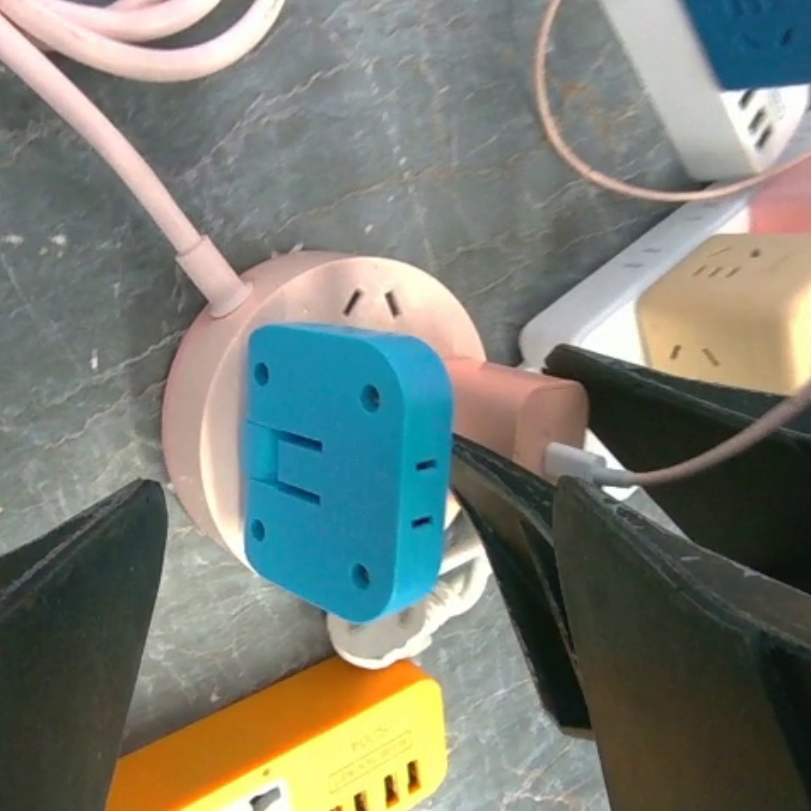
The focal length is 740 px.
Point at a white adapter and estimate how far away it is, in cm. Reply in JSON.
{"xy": [728, 127], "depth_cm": 28.9}
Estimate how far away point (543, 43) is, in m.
0.262
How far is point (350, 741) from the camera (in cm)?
23.4
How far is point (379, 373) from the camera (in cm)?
15.3
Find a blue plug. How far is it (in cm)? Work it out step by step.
Location: (350, 388)
Edges: (336, 616), (355, 328)
Size in the image = √((355 − 336)² + (616 − 328)²) = 289 px
True size ≈ 6.5 cm
Distance = focal length × true size ÷ size in the image = 740 × 6.5 ÷ 289 = 16.6 cm
